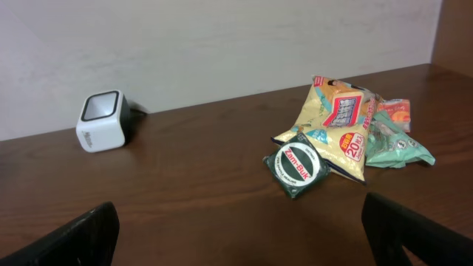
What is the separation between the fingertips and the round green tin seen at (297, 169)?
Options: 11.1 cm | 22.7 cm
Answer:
22.7 cm
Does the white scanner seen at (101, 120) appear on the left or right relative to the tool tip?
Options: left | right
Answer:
left
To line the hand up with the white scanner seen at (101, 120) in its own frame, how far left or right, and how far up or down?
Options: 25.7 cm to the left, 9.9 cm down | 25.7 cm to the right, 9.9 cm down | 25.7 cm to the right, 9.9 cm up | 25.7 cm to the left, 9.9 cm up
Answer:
25.7 cm to the left, 9.9 cm down
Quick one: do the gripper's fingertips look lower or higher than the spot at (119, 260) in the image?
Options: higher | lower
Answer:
higher
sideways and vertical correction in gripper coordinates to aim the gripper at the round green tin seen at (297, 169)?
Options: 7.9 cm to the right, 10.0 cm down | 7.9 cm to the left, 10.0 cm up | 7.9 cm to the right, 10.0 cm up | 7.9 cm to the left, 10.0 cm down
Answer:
7.9 cm to the right, 10.0 cm down
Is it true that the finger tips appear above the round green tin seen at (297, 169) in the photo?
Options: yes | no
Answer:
no
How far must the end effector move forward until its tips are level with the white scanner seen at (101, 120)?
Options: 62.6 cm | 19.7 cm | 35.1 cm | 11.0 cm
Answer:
35.1 cm
